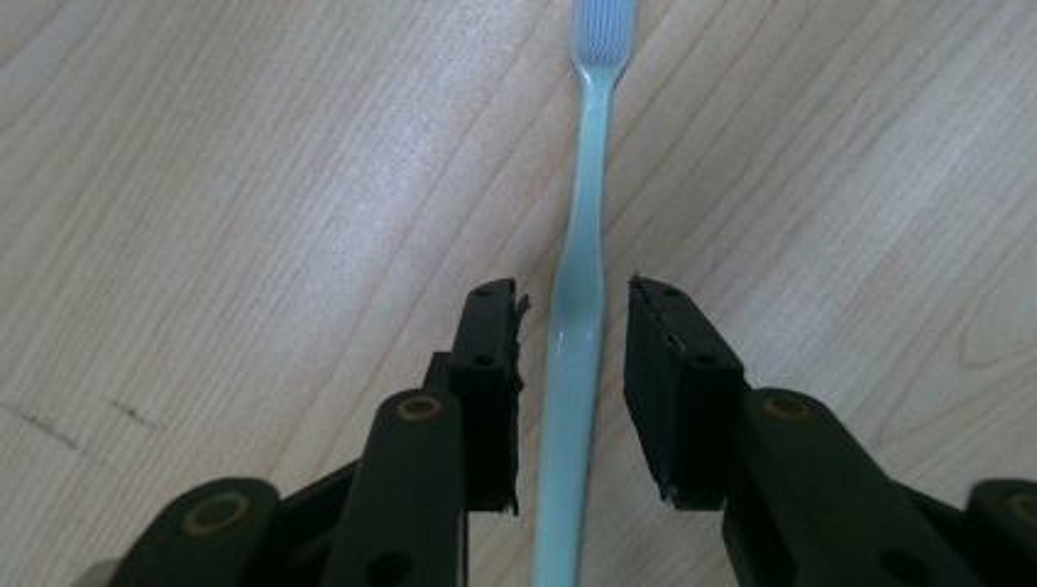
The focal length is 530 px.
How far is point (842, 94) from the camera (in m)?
0.113
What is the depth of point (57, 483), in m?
0.158
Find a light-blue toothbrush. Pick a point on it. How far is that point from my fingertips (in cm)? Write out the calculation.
Where the fingertips would meet: at (563, 329), depth ≈ 11.4 cm
Light-blue toothbrush: at (583, 233), depth ≈ 12.3 cm
Ahead = object depth − fingertip depth = 12.3 − 11.4 = 0.9 cm
Right of the fingertips ≈ 0.5 cm
Down from the fingertips ≈ -2.1 cm
Distance = √(ahead² + right² + down²) = √(0.9² + 0.5² + (-2.1)²) = 2.3 cm
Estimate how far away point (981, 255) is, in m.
0.122
